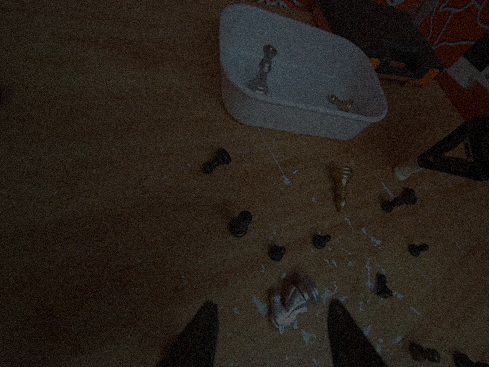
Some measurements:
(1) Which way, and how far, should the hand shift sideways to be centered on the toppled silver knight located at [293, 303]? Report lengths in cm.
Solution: 2.1 cm to the right or so.
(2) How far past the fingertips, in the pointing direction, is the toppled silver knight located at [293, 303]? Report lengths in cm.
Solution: About 8.1 cm along the axis.
